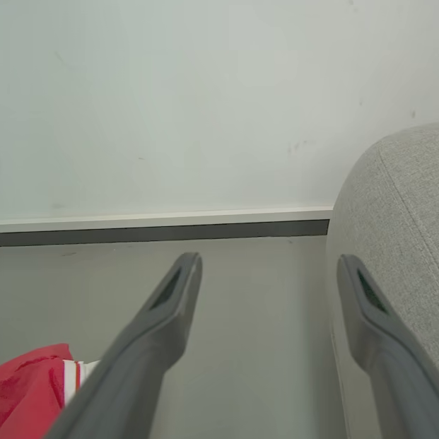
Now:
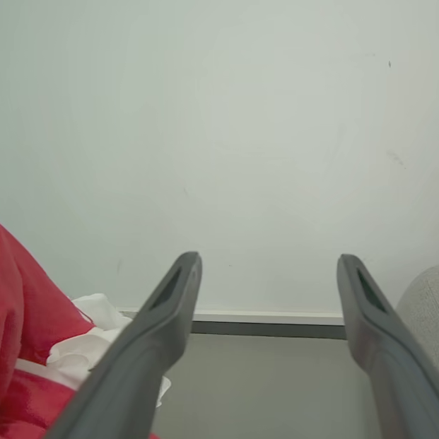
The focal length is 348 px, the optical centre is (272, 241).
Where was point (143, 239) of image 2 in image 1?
[17, 128]
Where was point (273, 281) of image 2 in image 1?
[196, 175]
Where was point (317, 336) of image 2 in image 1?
[255, 237]
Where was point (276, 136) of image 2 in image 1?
out of view
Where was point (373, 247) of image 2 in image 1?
[315, 125]
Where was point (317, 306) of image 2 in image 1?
[253, 202]
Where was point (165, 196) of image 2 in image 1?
[32, 63]
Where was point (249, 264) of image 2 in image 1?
[162, 154]
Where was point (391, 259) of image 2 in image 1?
[336, 139]
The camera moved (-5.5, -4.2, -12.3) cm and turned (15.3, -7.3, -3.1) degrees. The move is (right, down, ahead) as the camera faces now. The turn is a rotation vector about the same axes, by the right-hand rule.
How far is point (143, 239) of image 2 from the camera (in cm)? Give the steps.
Same point in image 1: (17, 128)
Lens distortion: too large to triangulate
Depth by eye ≈ 77.8 cm
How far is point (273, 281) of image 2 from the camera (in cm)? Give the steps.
Same point in image 1: (196, 175)
Lens distortion: small
Without the rotation = (196, 175) rotated by (-15.3, 7.3, 3.1) degrees = (244, 267)
Shift in x = 244 - 273 = -29 px
Pixels from centre = 244 - 272 = -28 px
Depth = (focal length * move right - pixels from centre * move ahead) / shift = (348 * (-5.5) - (-28) * (-12.3)) / (-29) = (-1914 - 344.4) / (-29) = -2258.4 / (-29) = 77.9 cm
